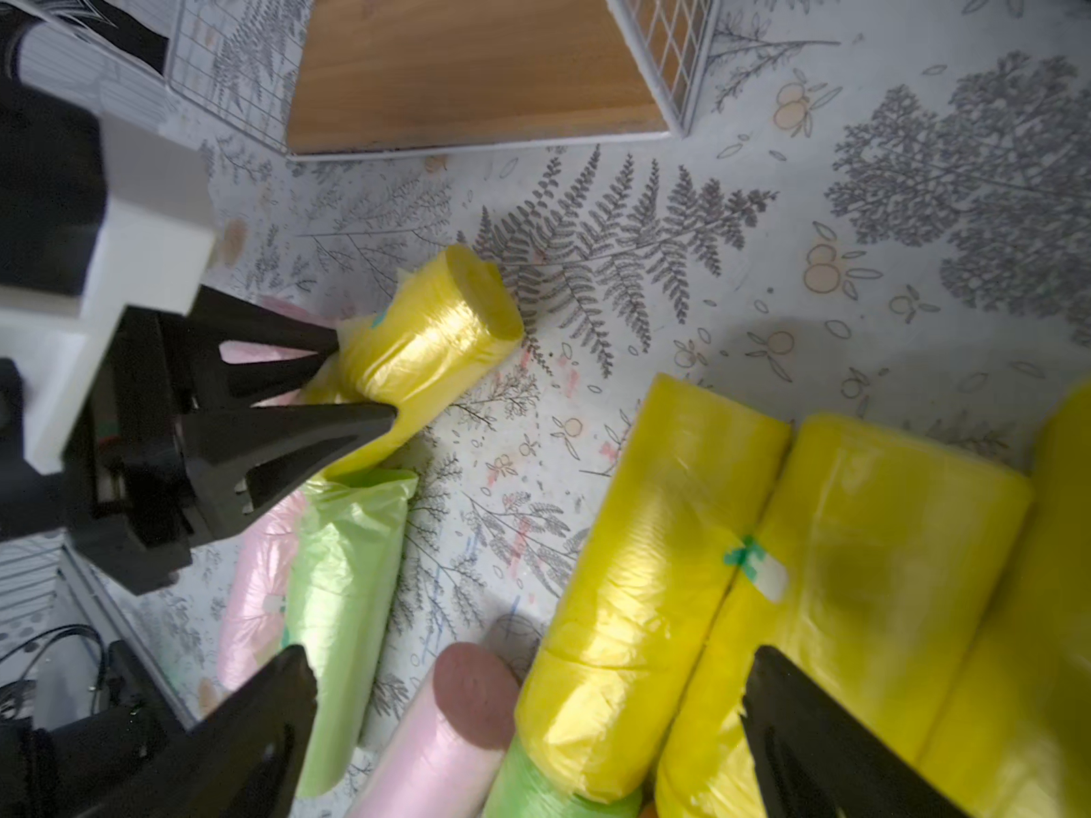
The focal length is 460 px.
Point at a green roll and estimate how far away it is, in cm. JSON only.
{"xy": [351, 523], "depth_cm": 21.9}
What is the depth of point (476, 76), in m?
0.236
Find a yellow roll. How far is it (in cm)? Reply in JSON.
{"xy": [701, 458], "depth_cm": 13.7}
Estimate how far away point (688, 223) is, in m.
0.186
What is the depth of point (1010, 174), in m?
0.136
